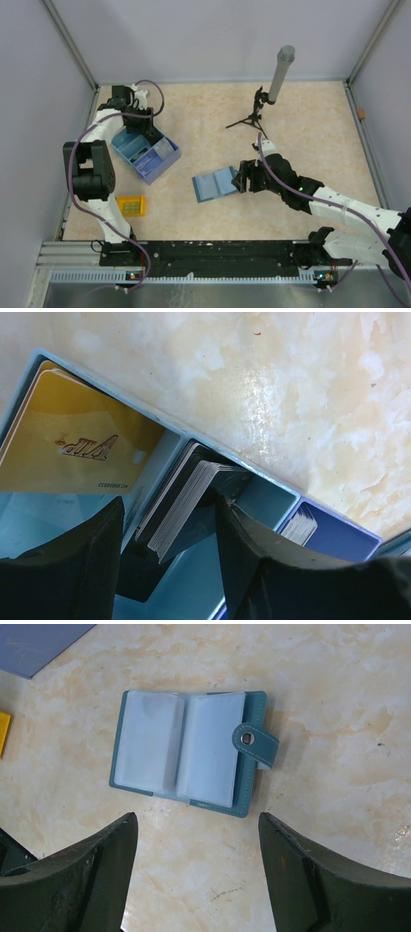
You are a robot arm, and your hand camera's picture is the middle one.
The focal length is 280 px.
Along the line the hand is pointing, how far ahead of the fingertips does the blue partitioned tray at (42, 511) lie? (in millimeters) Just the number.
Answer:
25
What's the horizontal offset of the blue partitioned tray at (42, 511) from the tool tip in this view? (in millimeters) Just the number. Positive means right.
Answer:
-95
